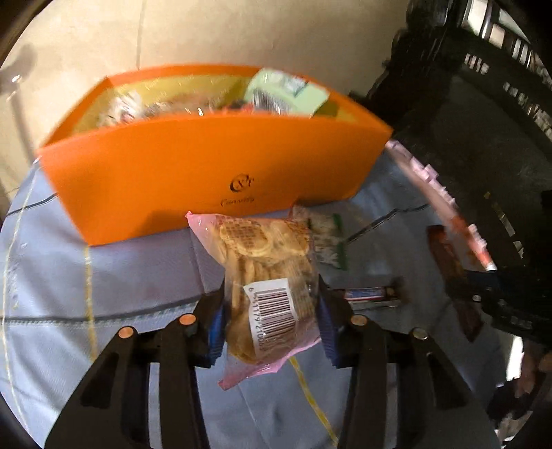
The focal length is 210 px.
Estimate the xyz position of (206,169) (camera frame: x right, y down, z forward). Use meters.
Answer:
(-0.048, -0.043, 0.146)

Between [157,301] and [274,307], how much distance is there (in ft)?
0.362

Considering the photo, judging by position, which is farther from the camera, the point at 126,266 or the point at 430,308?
the point at 430,308

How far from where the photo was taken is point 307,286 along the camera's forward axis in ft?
0.352

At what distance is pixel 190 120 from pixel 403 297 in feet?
0.847

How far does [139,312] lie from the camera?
0.139 meters

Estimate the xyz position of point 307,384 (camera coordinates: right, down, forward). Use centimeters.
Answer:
(2.7, 12.3, 13.2)

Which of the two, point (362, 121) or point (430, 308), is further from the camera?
point (362, 121)

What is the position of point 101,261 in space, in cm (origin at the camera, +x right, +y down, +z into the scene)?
(-16.2, 3.1, 15.1)

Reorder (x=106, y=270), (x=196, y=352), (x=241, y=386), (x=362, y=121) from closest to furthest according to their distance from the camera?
(x=196, y=352) < (x=241, y=386) < (x=106, y=270) < (x=362, y=121)

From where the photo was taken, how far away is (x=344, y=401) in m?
0.125

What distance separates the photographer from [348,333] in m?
0.073

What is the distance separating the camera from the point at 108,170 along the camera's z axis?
4.19 inches

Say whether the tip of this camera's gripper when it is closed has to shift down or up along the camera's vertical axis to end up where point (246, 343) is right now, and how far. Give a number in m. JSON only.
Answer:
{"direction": "down", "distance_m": 0.021}

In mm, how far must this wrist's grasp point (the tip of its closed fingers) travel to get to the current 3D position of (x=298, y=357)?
73

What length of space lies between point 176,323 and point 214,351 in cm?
1.9

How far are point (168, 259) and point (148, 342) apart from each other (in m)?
0.118

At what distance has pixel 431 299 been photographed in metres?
0.198

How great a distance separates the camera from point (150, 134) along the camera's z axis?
0.104 metres

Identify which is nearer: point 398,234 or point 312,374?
point 312,374

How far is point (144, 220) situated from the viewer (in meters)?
0.159

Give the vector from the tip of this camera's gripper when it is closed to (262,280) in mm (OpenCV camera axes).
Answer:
(-5, -8, -26)

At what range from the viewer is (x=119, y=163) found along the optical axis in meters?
0.107

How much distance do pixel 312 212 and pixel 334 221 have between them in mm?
26

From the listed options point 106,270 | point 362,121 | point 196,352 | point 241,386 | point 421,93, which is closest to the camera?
point 196,352

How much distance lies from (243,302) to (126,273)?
0.129 meters

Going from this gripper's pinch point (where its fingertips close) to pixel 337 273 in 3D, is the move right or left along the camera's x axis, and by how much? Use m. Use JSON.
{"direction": "right", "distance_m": 0.066}
